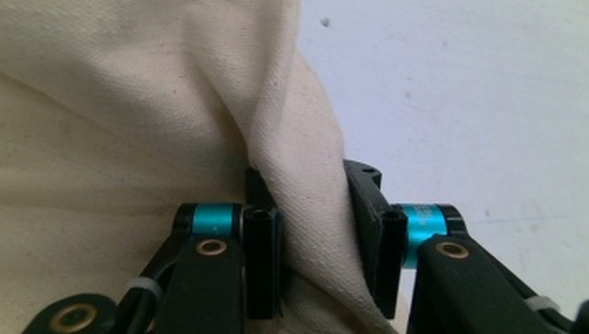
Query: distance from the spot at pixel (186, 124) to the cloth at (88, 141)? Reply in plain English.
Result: Straight-line distance, the spot at pixel (186, 124) to the cloth at (88, 141): 2.8cm.
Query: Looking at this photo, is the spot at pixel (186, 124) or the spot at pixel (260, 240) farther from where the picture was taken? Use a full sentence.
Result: Measured from the camera, the farther of the spot at pixel (186, 124) and the spot at pixel (260, 240) is the spot at pixel (186, 124).
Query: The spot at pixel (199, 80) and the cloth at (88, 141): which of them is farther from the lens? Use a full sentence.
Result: Seen from the camera, of the spot at pixel (199, 80) and the cloth at (88, 141) the further one is the spot at pixel (199, 80).
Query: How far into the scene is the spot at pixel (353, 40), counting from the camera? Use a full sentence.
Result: Looking through the camera, the spot at pixel (353, 40) is about 20.0cm away.
